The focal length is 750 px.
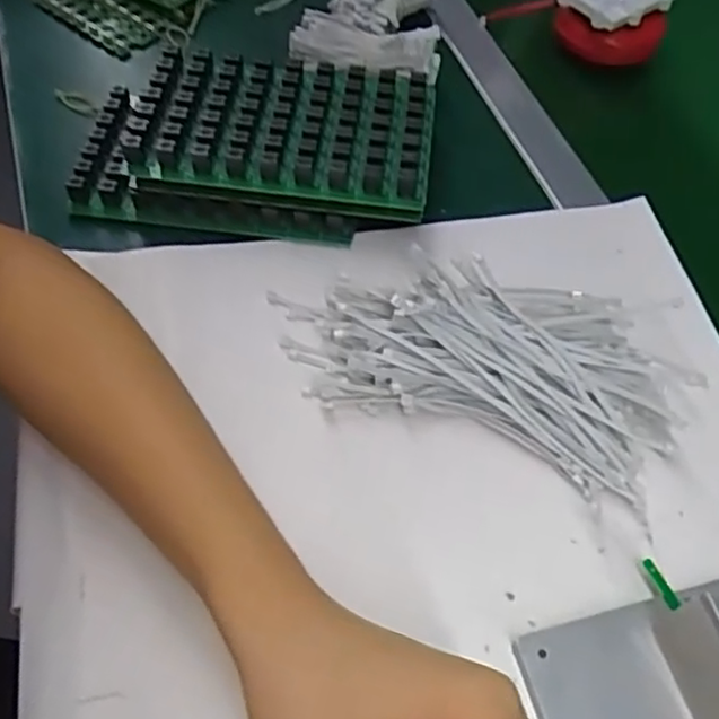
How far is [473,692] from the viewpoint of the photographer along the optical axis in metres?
0.243

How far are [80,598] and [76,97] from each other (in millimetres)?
363

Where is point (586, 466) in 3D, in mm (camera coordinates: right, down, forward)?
(119, 56, 395)

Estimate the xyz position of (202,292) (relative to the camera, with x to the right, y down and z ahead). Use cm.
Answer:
(-9.5, -4.0, 45.8)

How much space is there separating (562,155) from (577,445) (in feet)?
0.765

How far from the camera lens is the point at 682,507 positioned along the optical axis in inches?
15.58

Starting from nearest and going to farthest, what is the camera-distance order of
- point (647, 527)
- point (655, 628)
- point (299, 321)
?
point (655, 628) < point (647, 527) < point (299, 321)

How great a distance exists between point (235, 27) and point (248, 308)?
0.283 m

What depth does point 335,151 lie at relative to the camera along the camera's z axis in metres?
0.457

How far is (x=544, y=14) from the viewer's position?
57.1 centimetres

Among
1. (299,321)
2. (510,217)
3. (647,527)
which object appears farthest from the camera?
(510,217)

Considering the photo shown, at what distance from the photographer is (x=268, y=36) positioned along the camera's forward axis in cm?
60.4

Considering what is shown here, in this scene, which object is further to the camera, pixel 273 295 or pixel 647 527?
pixel 273 295

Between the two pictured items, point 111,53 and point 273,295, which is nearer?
point 273,295

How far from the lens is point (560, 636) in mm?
348

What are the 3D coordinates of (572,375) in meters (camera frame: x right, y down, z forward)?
(0.117, 0.009, 0.413)

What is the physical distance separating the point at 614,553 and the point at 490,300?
0.158 metres

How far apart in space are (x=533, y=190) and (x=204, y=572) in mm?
351

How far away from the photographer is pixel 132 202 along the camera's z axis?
482mm

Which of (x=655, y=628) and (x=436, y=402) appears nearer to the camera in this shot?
(x=655, y=628)

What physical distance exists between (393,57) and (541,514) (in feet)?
1.052

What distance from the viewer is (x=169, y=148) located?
1.464 feet

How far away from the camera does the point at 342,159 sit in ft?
1.483
